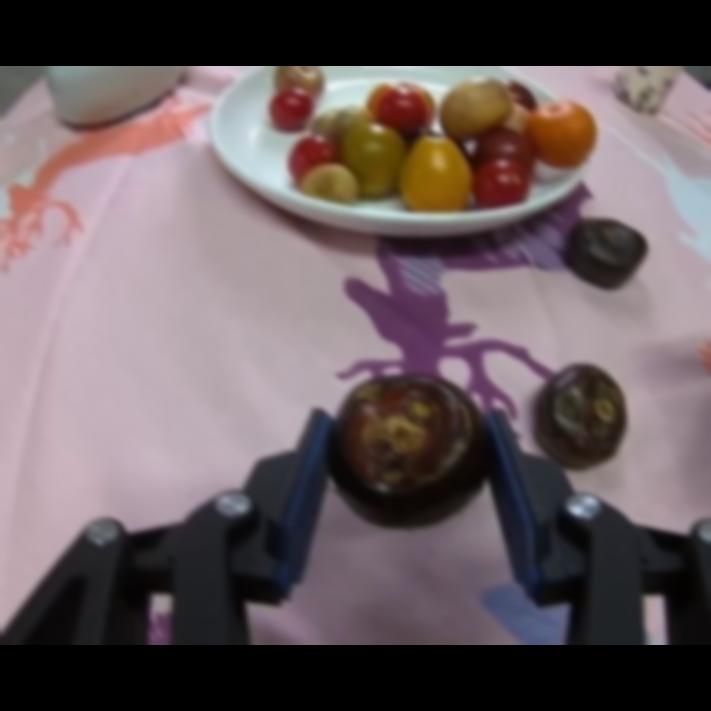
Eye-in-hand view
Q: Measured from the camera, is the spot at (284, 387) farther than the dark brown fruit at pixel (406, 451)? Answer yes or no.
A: yes
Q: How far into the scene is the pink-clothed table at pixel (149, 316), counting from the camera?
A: 20.4 centimetres
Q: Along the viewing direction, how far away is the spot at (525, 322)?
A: 20.3 centimetres
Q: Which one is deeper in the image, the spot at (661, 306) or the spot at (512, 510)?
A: the spot at (661, 306)
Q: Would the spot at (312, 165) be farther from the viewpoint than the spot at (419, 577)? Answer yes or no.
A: yes
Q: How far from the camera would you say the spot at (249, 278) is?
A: 21.7 centimetres
